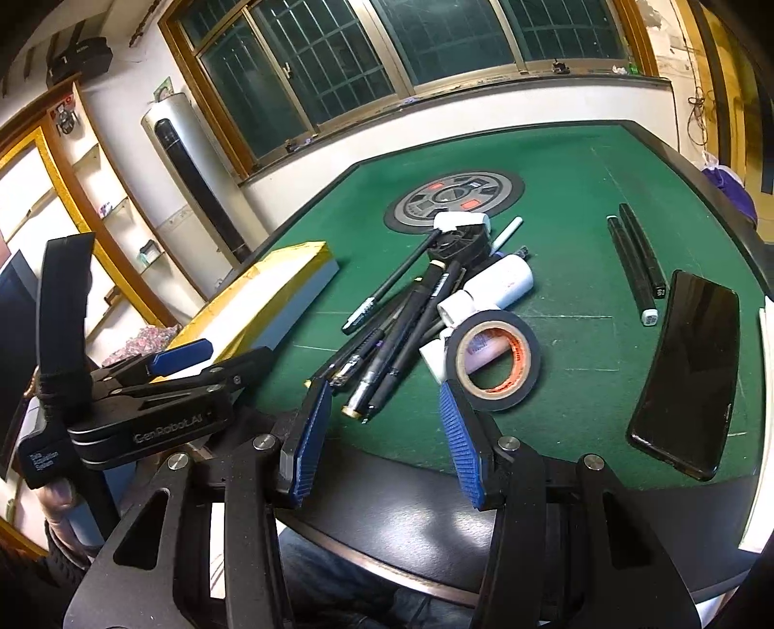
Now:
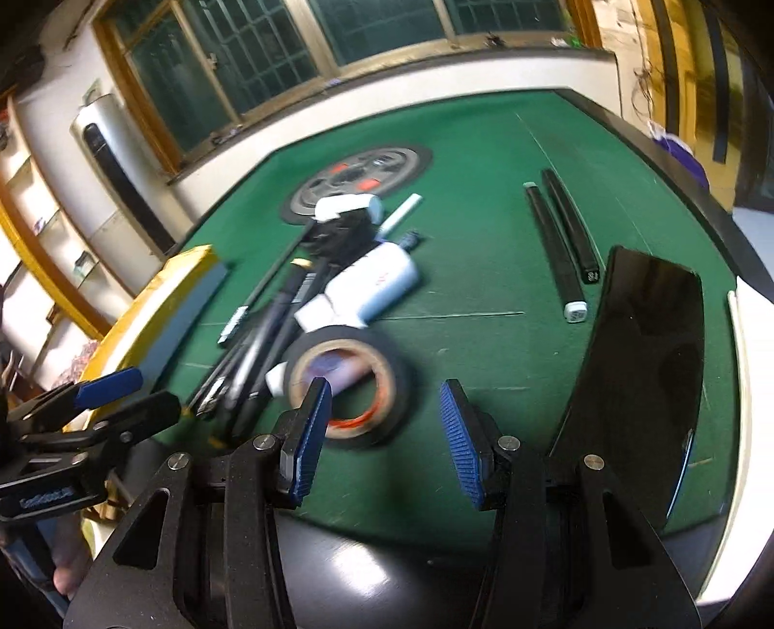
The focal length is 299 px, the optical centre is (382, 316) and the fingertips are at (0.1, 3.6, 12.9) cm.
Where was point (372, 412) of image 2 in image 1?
[513, 380]
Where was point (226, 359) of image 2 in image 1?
[360, 340]
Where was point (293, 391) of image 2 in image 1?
[454, 364]
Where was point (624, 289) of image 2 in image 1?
[682, 303]
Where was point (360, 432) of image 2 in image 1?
[503, 396]
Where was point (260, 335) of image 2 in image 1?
[403, 320]
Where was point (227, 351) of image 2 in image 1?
[355, 335]
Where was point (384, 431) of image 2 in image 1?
[519, 398]
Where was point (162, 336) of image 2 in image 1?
[276, 319]
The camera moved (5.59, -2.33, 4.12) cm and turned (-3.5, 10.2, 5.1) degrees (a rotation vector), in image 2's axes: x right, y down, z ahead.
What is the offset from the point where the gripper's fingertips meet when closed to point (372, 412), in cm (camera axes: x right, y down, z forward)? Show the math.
Same point in image 1: (513, 380)
Lens distortion: too large to triangulate
Depth by eye ≈ 14.1 cm
Right of the camera ≈ -0.5 cm
Down from the camera ≈ 4.7 cm
Offset = (right, down, depth) − fingertips = (-0.5, 4.7, 14.1) − (0.1, 3.6, 12.9) = (-0.6, 1.1, 1.2) cm
Between the fingers? maybe
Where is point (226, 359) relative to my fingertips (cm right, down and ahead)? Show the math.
Same point in image 1: (360, 340)
Lens distortion: too large to triangulate
Depth by eye ≈ 20.6 cm
Right of the camera ≈ -12.0 cm
Down from the camera ≈ 3.3 cm
Offset = (right, down, depth) − fingertips = (-12.0, 3.3, 20.6) − (0.1, 3.6, 12.9) = (-12.1, -0.3, 7.7) cm
Between the fingers? no
